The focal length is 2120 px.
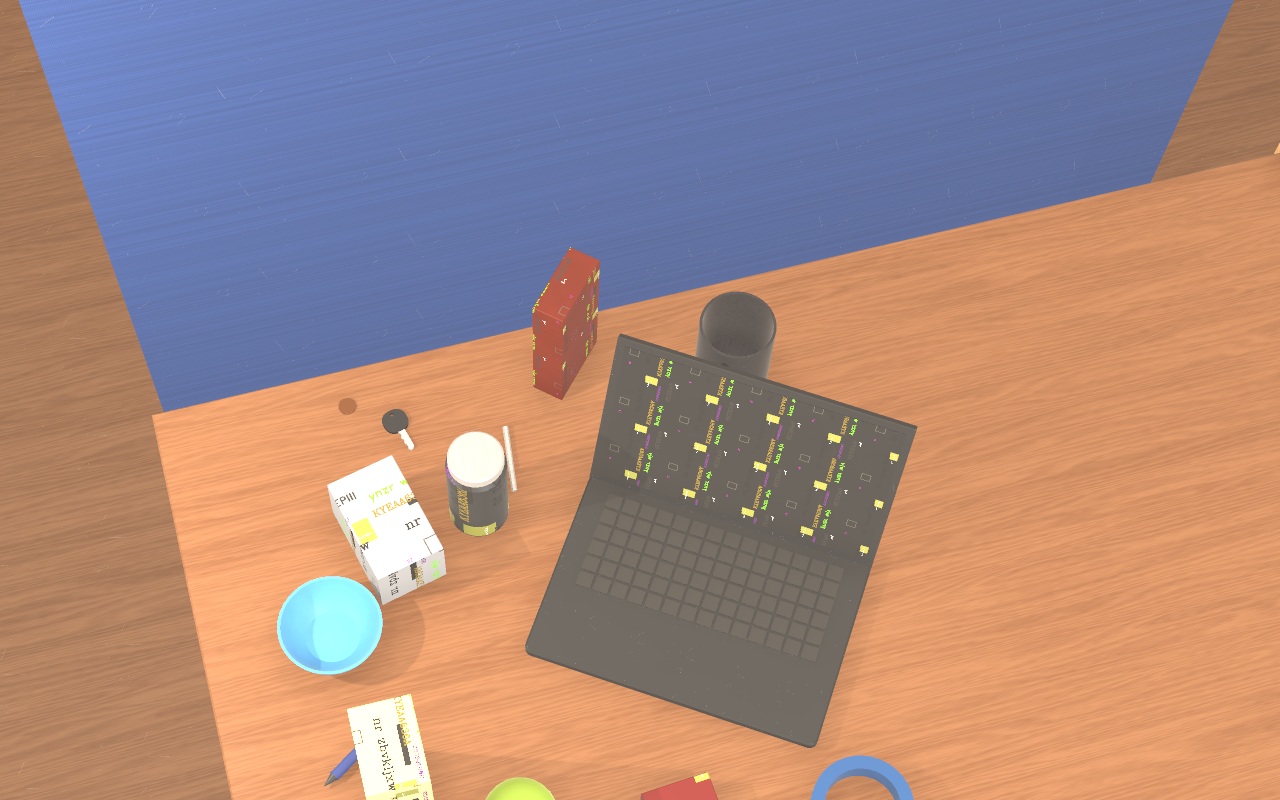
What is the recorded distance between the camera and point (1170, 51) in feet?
8.73

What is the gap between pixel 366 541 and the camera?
2172 millimetres

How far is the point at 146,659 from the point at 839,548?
107.8 centimetres

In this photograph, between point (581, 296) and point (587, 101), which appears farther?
point (587, 101)

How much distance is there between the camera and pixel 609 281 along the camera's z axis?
276.5cm

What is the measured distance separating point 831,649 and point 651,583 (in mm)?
200

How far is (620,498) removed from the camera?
89.30 inches

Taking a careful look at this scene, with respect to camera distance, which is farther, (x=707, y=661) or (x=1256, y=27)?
(x=1256, y=27)

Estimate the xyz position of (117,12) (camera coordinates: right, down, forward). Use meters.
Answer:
(-0.503, -0.373, 2.036)

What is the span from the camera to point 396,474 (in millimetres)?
2208

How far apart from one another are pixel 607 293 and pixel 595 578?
65.5 cm

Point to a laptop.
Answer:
[721,541]

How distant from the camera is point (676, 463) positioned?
223.4 cm

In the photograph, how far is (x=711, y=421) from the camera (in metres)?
2.19

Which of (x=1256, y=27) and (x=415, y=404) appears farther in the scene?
(x=1256, y=27)

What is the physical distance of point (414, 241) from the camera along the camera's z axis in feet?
8.35

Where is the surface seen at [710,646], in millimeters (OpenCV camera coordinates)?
(73, 256, 2195)

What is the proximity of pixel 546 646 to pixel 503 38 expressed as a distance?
2.109ft
